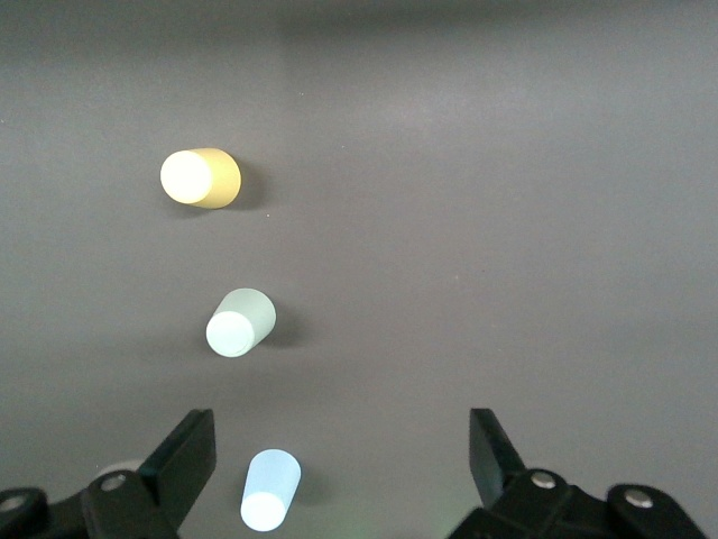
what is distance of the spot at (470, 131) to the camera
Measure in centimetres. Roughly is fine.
55 centimetres
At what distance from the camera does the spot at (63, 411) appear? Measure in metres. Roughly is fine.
0.61 metres
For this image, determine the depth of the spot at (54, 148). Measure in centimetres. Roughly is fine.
54 centimetres
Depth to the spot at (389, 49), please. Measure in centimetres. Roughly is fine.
53 centimetres
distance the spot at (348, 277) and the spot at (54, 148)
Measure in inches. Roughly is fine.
16 inches
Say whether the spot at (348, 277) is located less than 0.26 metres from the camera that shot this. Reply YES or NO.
NO
